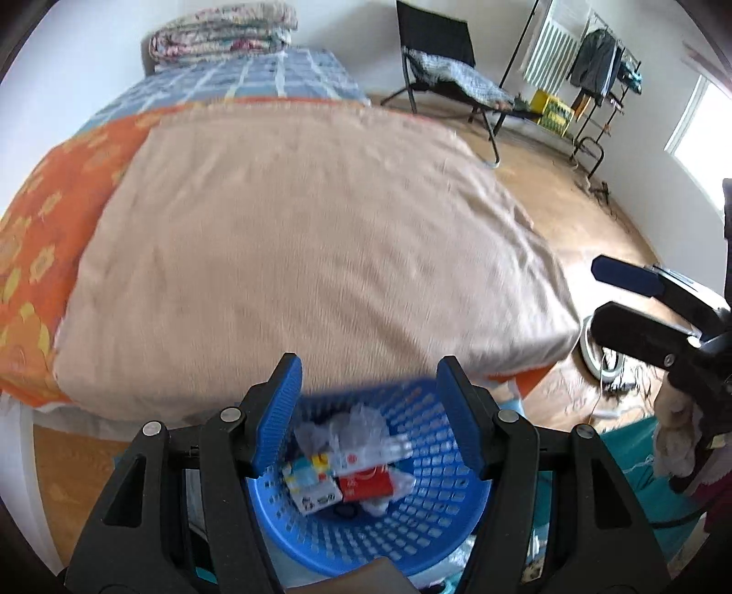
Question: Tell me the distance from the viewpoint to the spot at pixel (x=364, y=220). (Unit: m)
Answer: 0.318 m

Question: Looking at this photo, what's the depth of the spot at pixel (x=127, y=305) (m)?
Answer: 0.195 m

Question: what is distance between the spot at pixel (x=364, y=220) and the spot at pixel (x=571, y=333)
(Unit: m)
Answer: 0.341 m

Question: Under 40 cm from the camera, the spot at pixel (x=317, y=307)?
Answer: yes

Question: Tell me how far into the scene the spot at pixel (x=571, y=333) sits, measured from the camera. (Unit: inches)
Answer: 13.3 in

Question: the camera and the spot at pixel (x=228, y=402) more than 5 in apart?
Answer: yes

